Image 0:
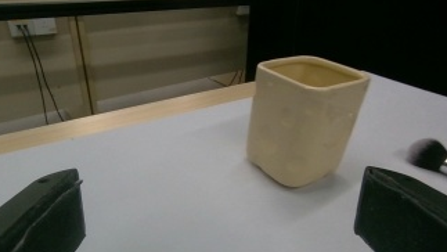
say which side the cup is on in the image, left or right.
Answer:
right
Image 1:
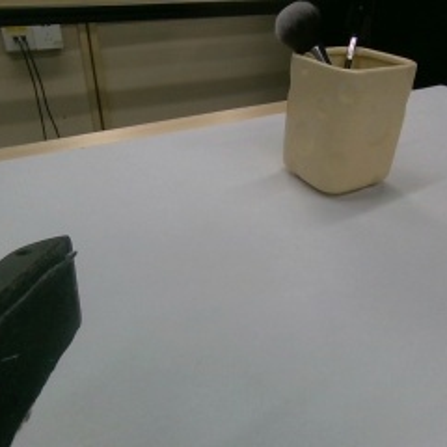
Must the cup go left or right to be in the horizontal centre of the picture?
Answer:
left
